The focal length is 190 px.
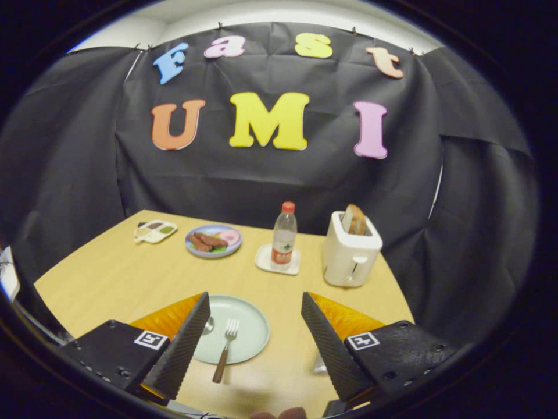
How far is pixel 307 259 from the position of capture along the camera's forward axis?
1.957ft

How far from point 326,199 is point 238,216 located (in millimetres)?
408

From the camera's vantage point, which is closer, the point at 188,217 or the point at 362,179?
the point at 362,179

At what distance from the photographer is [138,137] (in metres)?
0.695

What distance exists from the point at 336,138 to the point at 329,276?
0.599 metres

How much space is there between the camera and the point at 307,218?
83.2 cm

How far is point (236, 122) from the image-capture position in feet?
2.314

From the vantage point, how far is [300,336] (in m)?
0.302

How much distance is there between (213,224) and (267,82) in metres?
0.766

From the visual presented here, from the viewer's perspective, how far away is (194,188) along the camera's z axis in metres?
0.819

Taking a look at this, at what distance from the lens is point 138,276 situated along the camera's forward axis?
0.390 metres

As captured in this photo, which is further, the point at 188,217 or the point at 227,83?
the point at 188,217

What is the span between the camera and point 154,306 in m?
0.310

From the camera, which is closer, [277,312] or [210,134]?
[277,312]

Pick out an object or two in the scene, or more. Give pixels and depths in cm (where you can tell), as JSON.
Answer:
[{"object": "shiny spoon bowl", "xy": [208, 326]}, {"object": "brown wooden handle", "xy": [221, 366]}, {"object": "pale wooden table", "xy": [115, 279], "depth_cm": 33.9}, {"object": "round pale green plate", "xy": [248, 326], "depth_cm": 31.3}, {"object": "red cap", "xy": [288, 207], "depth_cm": 45.0}]

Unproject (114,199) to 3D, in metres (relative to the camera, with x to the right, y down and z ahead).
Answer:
(-0.935, -0.074, 0.756)

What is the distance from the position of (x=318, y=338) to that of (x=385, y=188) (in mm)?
829

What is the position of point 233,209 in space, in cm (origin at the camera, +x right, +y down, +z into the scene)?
(-20.6, 0.1, 84.4)
